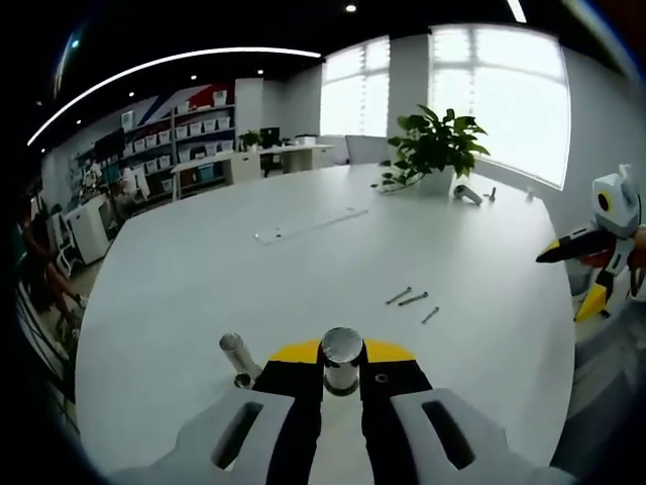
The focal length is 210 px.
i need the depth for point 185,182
3.74 m
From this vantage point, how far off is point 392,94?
2.40 m
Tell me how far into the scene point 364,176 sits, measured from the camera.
0.99 m
